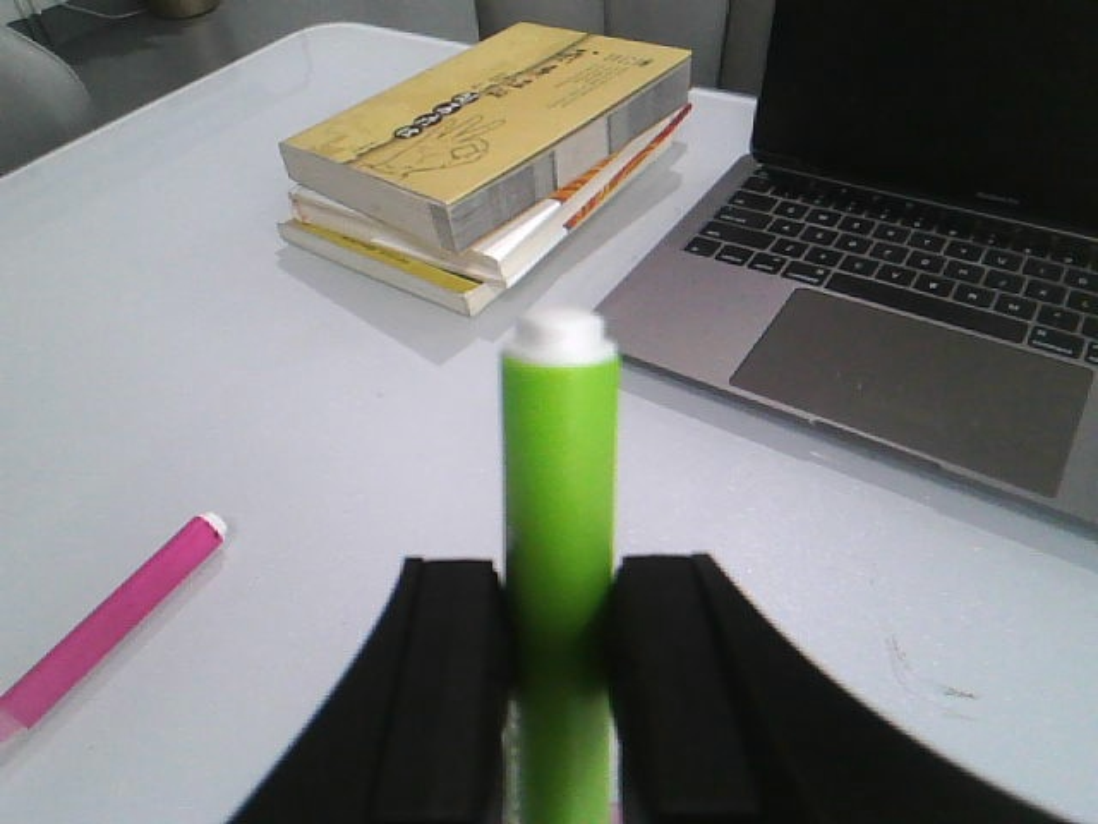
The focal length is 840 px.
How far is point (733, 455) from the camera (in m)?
0.372
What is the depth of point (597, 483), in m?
0.101
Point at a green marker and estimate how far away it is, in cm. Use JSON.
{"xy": [561, 368], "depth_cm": 9.5}
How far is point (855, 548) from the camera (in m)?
0.332
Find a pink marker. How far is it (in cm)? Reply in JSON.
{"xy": [165, 570], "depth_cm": 33.3}
